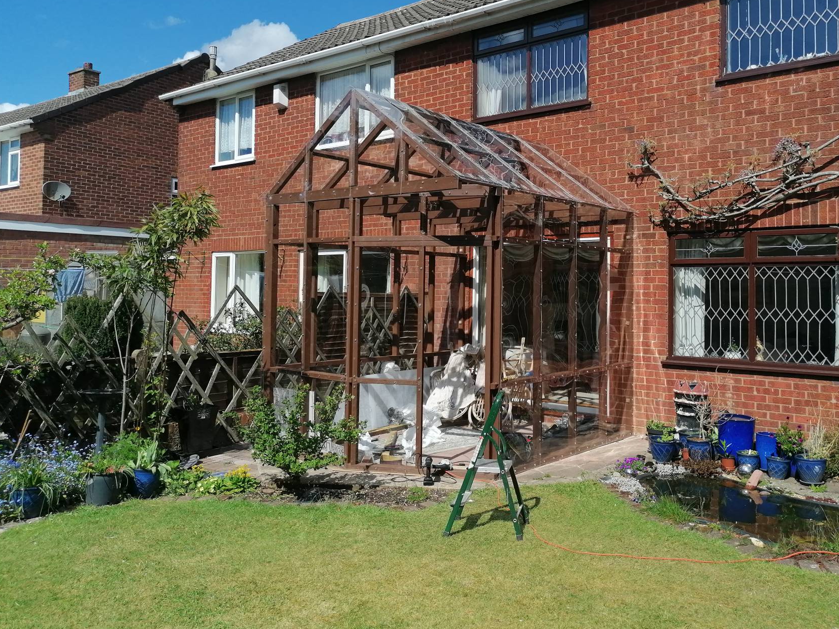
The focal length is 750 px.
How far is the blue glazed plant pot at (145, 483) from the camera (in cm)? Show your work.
Opposite edges: (145, 469), (145, 498)
Physical size ~ 28.4 cm
Size in pixels = 498 - 469 = 29 px
Distance = focal length * physical size / size in pixels = 750 * 28.4 / 29 = 734.5 cm
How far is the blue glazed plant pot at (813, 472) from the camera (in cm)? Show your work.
Opposite edges: (796, 470), (825, 470)
Physical size ~ 29.0 cm
Size in pixels = 825 - 796 = 29 px
Distance = focal length * physical size / size in pixels = 750 * 29.0 / 29 = 750.0 cm
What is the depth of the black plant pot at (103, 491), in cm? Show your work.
Opposite edges: (85, 490), (120, 490)
Physical size ~ 32.2 cm
Size in pixels = 120 - 85 = 35 px
Distance = focal length * physical size / size in pixels = 750 * 32.2 / 35 = 690.0 cm
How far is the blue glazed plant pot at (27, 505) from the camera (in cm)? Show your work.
Opposite edges: (11, 502), (45, 502)
Physical size ~ 29.7 cm
Size in pixels = 45 - 11 = 34 px
Distance = focal length * physical size / size in pixels = 750 * 29.7 / 34 = 655.1 cm
